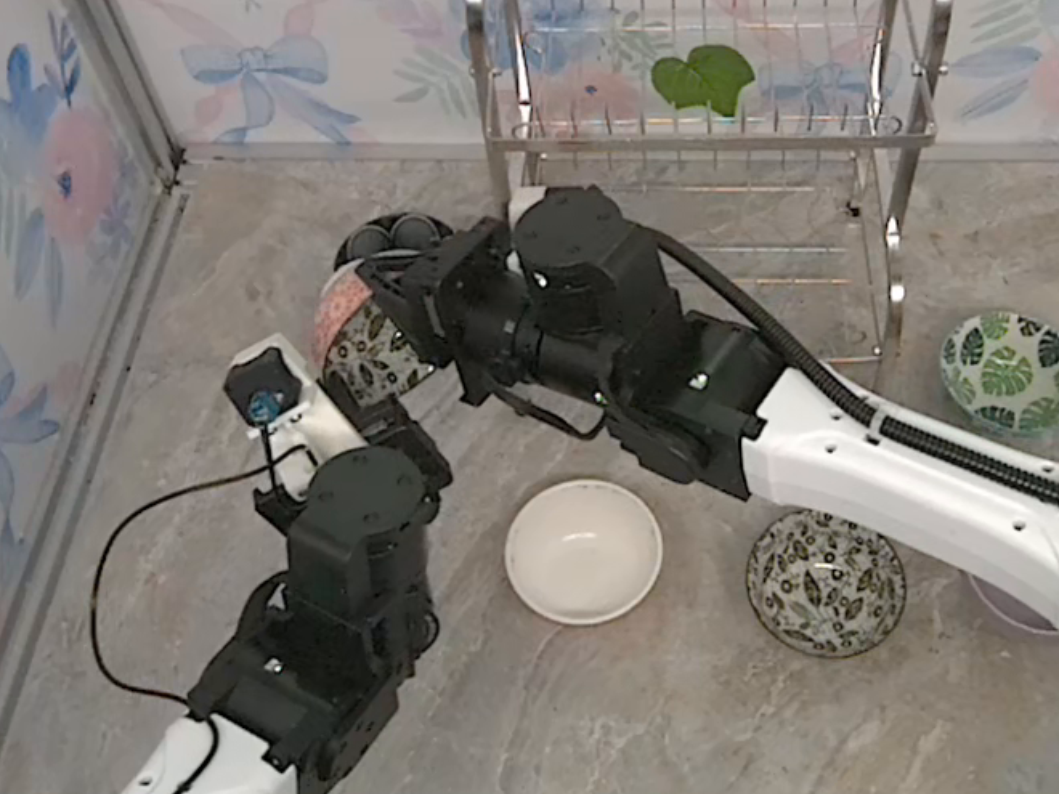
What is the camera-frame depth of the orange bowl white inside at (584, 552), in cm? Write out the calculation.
Opposite edges: (527, 495), (641, 609)
Physical size: about 12.1 cm
Size in the image = sqrt((641 - 527)^2 + (609 - 495)^2) = 161 px
Focal length: about 1200 px
Distance from the camera = focal length * physical size / size in the image = 1200 * 12.1 / 161 = 90.2 cm
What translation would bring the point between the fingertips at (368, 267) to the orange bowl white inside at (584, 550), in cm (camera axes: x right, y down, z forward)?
12.4, 21.9, 17.7
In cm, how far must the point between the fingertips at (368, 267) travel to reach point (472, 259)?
10.9
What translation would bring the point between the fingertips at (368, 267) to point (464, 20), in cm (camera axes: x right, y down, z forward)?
5.4, -16.4, 4.2
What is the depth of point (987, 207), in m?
1.194
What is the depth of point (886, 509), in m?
0.570
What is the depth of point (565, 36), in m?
1.170
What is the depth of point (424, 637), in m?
0.650
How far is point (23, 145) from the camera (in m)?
1.023
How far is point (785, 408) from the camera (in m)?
0.589
